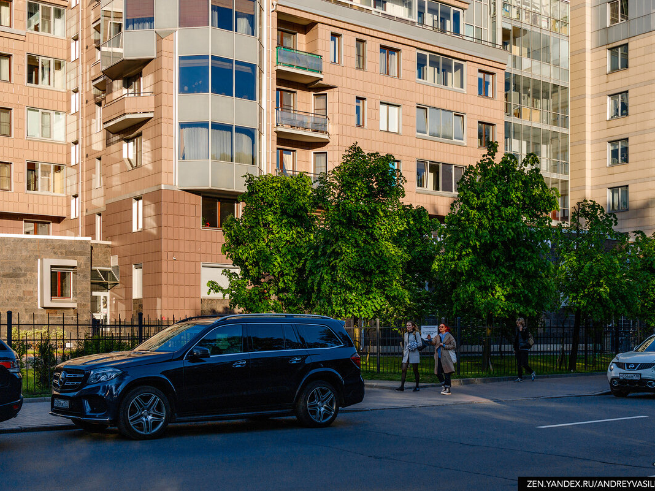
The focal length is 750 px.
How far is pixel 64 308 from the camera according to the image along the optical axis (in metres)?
35.8

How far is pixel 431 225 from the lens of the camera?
2940 centimetres

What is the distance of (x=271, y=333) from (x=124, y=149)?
91.9ft

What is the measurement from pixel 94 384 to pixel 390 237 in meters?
14.8

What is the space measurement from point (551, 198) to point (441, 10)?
23121 mm

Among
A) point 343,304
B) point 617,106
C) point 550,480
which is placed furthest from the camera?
point 617,106

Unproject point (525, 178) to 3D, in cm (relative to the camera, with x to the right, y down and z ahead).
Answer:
(652, -222, 2478)

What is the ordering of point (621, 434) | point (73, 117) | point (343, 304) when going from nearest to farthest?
point (621, 434), point (343, 304), point (73, 117)

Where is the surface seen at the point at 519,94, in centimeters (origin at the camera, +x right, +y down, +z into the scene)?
(1274, -1007, 5013)

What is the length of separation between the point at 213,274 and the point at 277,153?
24.8 feet

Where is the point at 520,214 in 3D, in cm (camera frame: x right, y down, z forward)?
(626, -102, 2448)

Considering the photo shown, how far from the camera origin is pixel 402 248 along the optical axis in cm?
2621

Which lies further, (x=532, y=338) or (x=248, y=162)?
(x=248, y=162)

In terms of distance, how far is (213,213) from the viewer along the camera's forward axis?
3667 cm

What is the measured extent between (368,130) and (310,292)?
55.1 feet

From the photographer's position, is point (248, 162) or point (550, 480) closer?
point (550, 480)

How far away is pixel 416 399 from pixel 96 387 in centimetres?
896

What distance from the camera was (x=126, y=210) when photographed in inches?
1482

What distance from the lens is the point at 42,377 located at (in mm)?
17856

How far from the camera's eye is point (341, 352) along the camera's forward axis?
13.4 metres

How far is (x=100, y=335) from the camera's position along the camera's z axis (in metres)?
21.2

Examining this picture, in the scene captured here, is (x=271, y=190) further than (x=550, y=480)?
Yes

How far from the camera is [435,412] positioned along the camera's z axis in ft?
50.2
